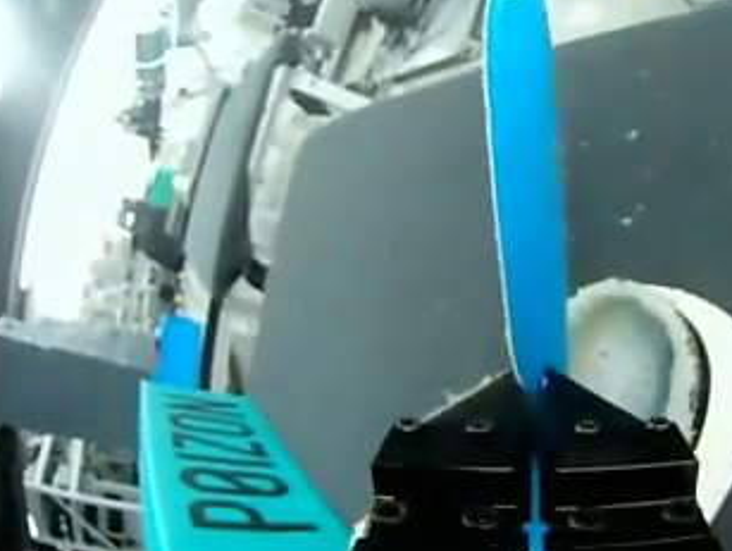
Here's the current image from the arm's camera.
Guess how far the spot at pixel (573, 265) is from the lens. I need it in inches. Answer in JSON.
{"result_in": 8.7}
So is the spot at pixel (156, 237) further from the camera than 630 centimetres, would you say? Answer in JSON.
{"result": false}
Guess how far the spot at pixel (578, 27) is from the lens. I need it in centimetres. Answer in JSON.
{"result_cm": 124.6}
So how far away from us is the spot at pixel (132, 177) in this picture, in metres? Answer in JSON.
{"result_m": 4.644}
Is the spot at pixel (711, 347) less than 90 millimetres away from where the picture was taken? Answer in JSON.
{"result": false}
